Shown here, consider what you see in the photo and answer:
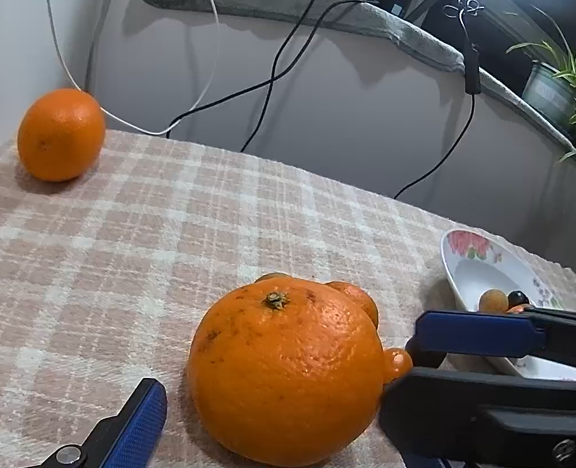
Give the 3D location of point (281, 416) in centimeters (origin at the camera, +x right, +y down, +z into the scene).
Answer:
(-0.2, 5.3, 9.4)

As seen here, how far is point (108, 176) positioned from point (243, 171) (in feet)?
0.368

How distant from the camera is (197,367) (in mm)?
109

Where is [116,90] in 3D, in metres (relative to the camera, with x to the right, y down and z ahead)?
(-0.227, -0.203, 0.413)

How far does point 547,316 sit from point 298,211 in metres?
0.192

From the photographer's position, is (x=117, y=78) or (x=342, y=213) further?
(x=117, y=78)

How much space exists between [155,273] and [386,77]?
1.361 feet

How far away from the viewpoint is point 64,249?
0.543ft

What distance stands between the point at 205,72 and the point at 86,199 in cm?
28.7

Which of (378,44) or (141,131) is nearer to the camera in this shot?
(378,44)

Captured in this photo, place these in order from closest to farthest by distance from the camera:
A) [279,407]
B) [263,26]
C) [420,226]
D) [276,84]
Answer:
[279,407], [420,226], [263,26], [276,84]

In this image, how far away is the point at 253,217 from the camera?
249 mm

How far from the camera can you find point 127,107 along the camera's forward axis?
430 mm

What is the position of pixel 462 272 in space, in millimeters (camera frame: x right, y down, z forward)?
(148, 28, 271)

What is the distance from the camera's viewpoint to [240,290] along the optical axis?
0.129 metres

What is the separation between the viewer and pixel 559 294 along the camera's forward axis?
0.393m

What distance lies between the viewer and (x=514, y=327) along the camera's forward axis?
12.2 cm

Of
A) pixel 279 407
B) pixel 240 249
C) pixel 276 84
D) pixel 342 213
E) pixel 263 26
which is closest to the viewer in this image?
pixel 279 407

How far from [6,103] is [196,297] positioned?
0.251m

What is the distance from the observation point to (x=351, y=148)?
0.510m

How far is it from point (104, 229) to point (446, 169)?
0.522 m

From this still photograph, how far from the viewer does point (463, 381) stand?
5.9cm

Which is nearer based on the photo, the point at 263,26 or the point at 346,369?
the point at 346,369
